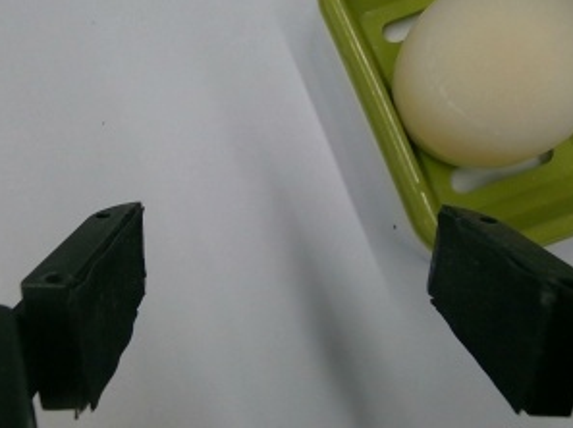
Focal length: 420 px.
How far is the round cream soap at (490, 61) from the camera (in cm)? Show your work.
Physical size ≈ 6.5 cm
Endpoints: (432, 3), (567, 138)
Size in pixels = √((567 − 432)² + (138 − 3)²) = 191 px
Distance from the camera = focal length × physical size / size in pixels = 420 × 6.5 / 191 = 14.3 cm
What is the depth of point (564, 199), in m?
0.154
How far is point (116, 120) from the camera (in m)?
0.197
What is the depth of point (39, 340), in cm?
6.5
